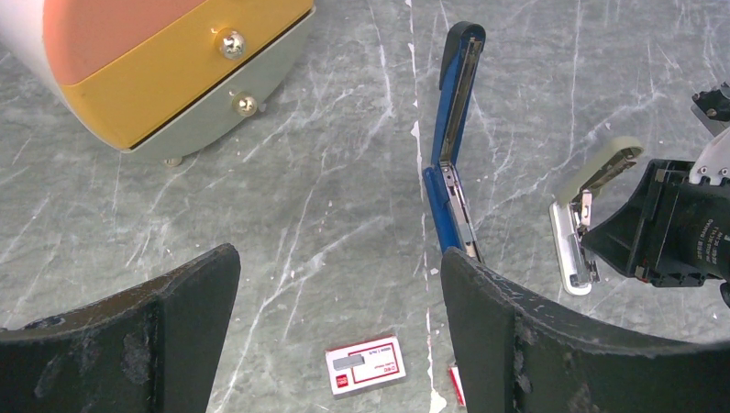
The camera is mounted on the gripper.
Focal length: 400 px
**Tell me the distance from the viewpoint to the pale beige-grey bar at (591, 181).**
16.0 in

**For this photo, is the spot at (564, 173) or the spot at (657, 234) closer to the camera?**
the spot at (657, 234)

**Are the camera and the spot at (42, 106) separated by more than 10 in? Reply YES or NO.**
YES

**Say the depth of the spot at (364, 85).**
18.6 in

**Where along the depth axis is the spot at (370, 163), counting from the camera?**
17.4 in

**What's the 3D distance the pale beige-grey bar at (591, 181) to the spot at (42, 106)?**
22.4 in

